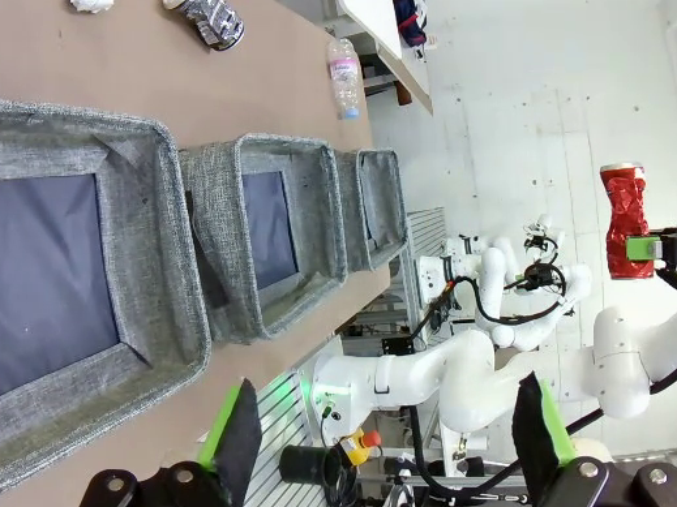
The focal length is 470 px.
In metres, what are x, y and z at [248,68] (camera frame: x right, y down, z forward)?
(-0.134, -0.272, 0.654)

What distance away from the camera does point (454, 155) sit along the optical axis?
357.7cm

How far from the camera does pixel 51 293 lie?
335mm

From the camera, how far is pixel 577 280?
74.58 inches

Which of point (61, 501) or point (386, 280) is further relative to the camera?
point (386, 280)

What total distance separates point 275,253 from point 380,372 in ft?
1.442

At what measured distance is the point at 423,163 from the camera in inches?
144.69

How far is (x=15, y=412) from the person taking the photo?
282mm

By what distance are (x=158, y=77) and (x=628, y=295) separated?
12.310 feet

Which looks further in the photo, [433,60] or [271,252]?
[433,60]

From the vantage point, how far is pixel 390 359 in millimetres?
1019

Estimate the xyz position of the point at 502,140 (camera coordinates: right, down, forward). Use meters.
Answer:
(1.252, -0.878, 3.416)

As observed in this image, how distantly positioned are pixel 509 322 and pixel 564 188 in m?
1.892

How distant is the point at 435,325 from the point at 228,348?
1.847m

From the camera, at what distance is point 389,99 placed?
368.3 centimetres

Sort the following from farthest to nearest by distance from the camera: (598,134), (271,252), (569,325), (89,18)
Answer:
(569,325) → (598,134) → (271,252) → (89,18)

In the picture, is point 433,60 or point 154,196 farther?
point 433,60

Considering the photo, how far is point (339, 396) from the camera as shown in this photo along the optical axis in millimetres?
997

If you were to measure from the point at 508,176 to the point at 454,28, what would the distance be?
125.5cm

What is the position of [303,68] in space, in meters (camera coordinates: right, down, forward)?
(-0.067, -0.341, 0.827)

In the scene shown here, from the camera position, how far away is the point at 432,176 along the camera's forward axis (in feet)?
12.030

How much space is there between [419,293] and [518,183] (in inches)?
71.59

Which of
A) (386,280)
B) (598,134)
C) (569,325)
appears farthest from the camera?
(569,325)
